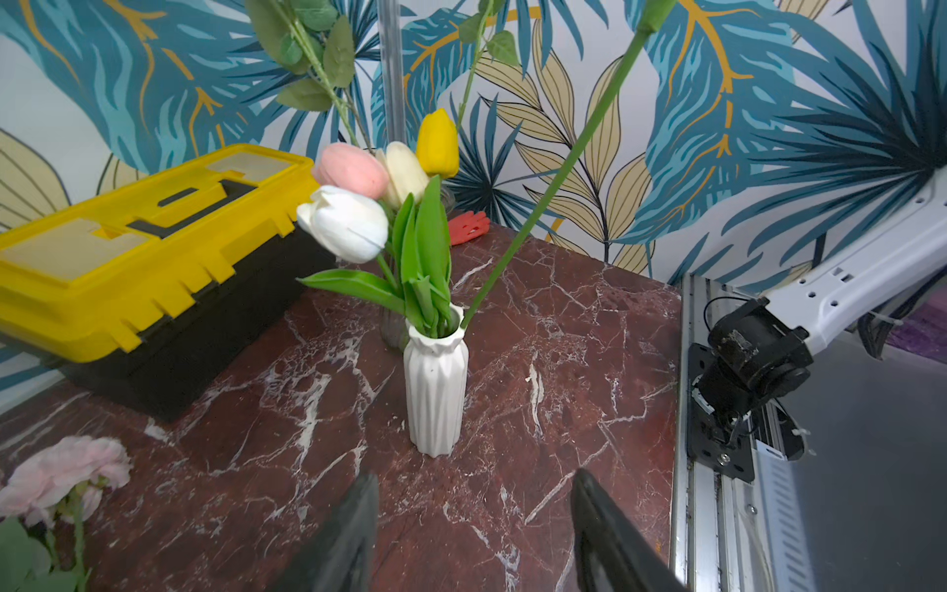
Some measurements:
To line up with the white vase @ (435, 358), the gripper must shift left.
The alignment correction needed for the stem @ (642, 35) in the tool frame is 6.3 cm right and 11.3 cm up.
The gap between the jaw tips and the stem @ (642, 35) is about 15.6 cm.
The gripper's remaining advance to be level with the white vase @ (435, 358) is 16.7 cm.
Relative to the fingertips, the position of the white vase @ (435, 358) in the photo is higher.
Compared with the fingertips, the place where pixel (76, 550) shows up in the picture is lower.
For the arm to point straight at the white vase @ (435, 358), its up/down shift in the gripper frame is 8.6 cm down.
